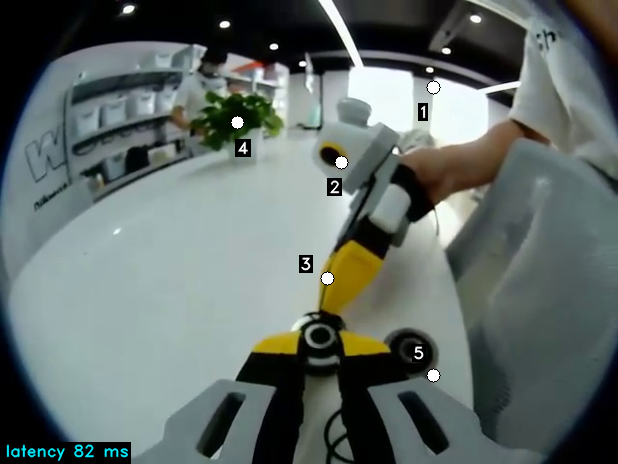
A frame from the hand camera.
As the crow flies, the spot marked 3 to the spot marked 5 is 11 cm.
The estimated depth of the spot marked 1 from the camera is 343 cm.
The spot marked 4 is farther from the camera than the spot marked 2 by 41 cm.
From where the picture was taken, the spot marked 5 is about 10 cm away.
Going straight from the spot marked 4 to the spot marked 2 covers 61 cm.
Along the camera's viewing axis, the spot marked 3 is 14 cm out.
